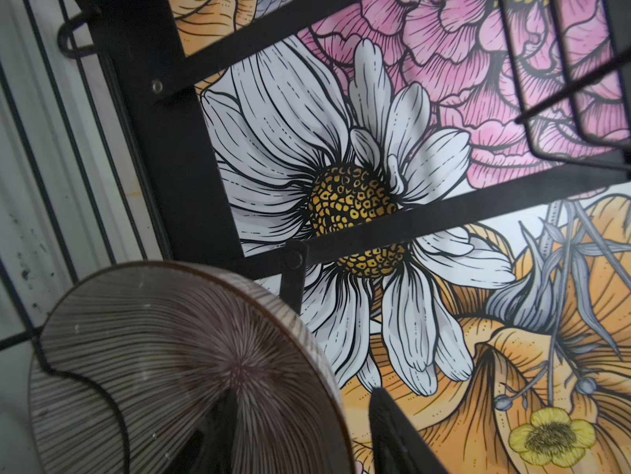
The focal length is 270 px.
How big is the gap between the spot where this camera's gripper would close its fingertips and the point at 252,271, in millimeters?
63

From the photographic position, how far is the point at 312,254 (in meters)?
0.13

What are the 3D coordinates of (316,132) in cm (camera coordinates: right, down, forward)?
(0.1, -8.5, 23.9)

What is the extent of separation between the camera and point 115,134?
0.15 m

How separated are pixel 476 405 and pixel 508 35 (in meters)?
0.29

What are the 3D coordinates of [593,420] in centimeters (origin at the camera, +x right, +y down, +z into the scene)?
(24.2, 14.9, 23.3)

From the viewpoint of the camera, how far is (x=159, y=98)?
139 mm

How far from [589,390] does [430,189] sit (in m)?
0.21

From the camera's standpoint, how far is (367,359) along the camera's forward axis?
260mm

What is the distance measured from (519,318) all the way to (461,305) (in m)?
0.05

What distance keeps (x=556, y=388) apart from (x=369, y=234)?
0.25 m

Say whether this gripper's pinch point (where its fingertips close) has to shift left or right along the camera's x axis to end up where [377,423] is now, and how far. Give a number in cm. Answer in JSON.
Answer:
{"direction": "right", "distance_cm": 2.4}

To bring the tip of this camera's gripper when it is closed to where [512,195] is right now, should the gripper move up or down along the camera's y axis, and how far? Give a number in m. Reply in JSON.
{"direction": "up", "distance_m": 0.071}

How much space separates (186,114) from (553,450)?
38.8cm

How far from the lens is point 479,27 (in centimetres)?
21.0

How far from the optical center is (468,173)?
0.22 m

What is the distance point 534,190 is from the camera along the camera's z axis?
4.38 inches

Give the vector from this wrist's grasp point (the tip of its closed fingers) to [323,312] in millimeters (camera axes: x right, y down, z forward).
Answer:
(13, 16, 170)

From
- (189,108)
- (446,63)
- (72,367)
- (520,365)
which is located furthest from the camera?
(520,365)

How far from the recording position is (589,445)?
0.24 m

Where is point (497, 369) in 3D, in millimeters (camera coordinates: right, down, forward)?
(164, 112, 240)

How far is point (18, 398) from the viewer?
8.5 centimetres

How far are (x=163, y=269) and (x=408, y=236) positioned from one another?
3.82 inches

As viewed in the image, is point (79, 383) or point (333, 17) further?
point (333, 17)

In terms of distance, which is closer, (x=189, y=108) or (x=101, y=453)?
(x=101, y=453)

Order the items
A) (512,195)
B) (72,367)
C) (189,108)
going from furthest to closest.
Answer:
(189,108) → (512,195) → (72,367)

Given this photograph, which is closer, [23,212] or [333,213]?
[23,212]
